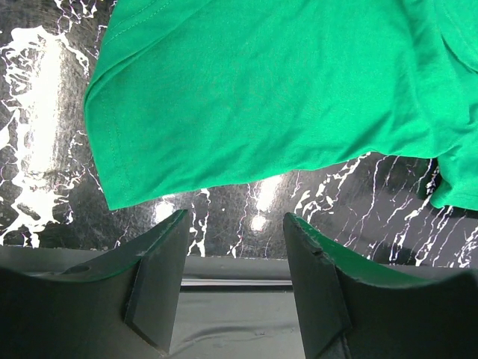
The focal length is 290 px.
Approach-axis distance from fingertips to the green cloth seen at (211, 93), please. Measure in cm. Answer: 11.9
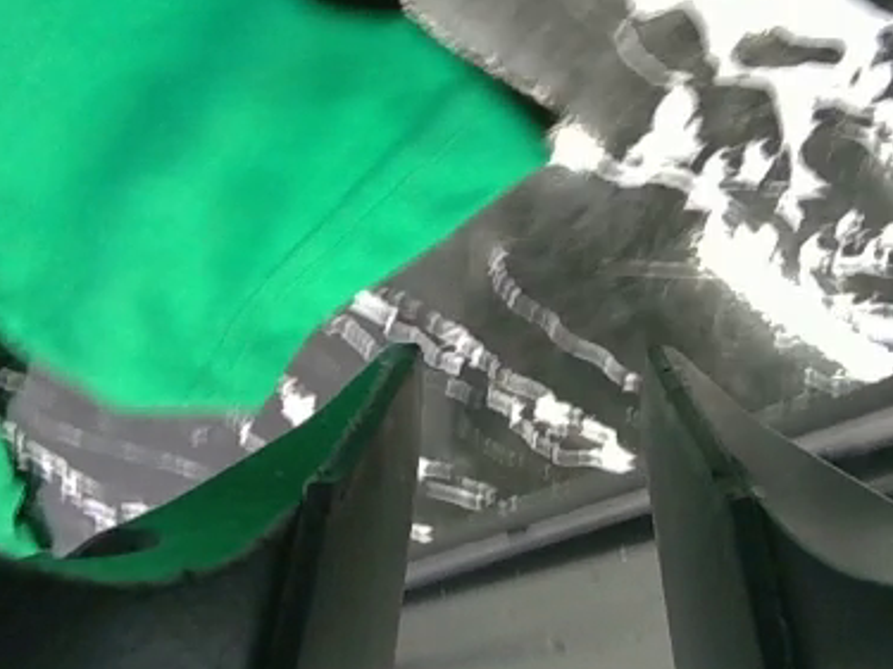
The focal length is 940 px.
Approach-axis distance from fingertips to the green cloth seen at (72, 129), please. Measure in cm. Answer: 6.0
